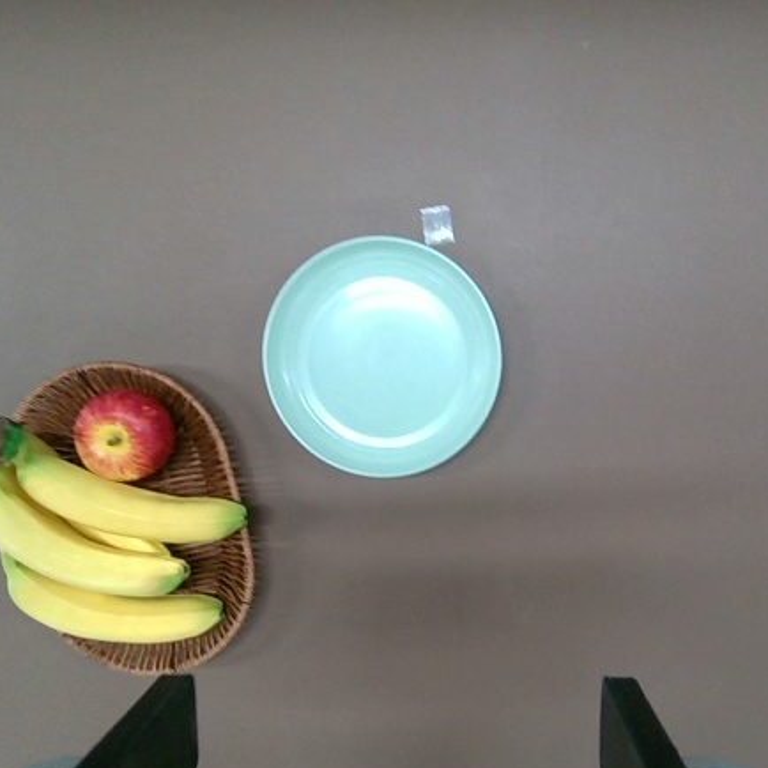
Judging by the image, how wide do you think the plate at (381, 344) is? 20 centimeters wide.
Give me the range from the camera to the red-yellow apple. Depth: 55 centimeters.
